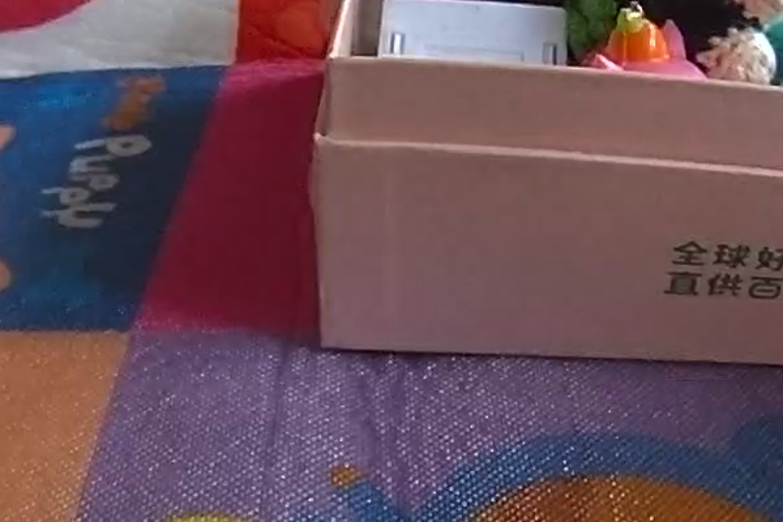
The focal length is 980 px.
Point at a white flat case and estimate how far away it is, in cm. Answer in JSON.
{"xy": [473, 31], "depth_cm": 23.6}
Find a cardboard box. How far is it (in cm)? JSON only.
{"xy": [714, 256], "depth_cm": 20.0}
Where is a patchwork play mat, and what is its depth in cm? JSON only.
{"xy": [244, 439], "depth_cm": 19.9}
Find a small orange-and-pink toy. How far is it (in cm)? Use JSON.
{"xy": [636, 41], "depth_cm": 19.9}
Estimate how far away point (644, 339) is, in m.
0.215
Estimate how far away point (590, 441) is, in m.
0.201
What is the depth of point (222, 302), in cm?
23.9
